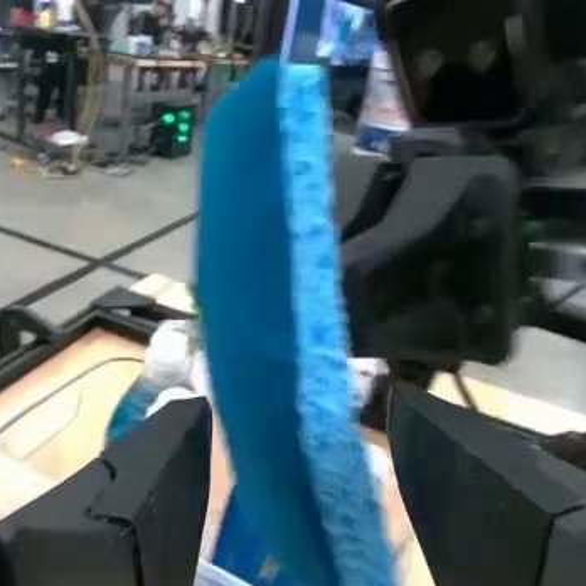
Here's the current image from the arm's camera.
Question: In the gripper's frame, what is the left/right and up/down move toward the light-blue sponge at (275, 325)?
Answer: left by 0.004 m, then up by 0.016 m

Question: Range to the light-blue sponge at (275, 325)?
Answer: about 0.105 m

